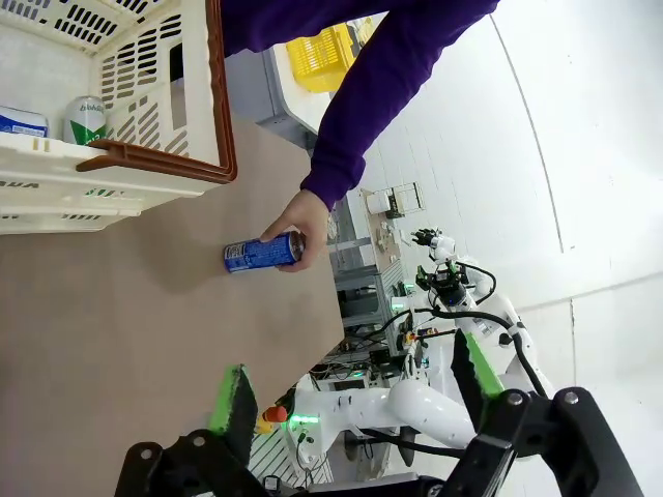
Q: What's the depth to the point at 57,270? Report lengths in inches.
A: The point at 57,270 sits about 12.5 in away.
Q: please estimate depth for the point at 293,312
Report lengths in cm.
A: Maybe 83.8 cm.
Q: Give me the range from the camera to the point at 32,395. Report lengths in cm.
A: The camera is 25.6 cm from the point at 32,395.
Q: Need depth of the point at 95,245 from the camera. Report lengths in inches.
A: Estimated at 14.7 in.
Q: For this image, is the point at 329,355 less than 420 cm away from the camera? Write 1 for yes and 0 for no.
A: 1
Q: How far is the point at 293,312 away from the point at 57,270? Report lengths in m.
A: 0.569 m
